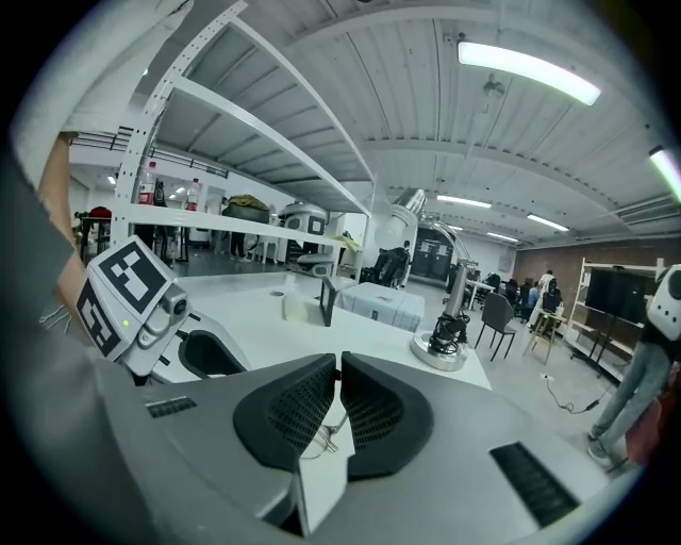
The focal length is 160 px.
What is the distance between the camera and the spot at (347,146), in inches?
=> About 44.6 inches.
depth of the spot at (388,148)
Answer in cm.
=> About 211.0 centimeters.
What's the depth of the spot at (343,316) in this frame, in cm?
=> About 51.1 centimeters.
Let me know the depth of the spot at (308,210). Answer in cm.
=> About 114.3 centimeters.
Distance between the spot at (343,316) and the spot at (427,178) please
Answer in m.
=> About 3.853 meters.
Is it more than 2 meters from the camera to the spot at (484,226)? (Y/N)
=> Y.
